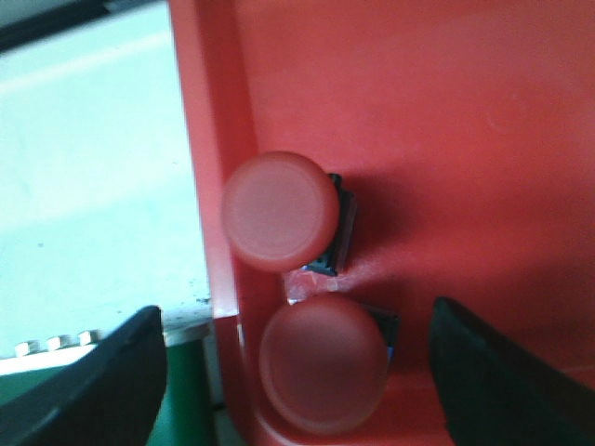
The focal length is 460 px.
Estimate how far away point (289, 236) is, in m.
0.14
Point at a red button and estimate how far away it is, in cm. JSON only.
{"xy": [280, 197], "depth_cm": 14.3}
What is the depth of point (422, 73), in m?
0.21
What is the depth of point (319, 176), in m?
0.14
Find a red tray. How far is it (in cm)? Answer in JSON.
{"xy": [449, 111], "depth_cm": 21.0}
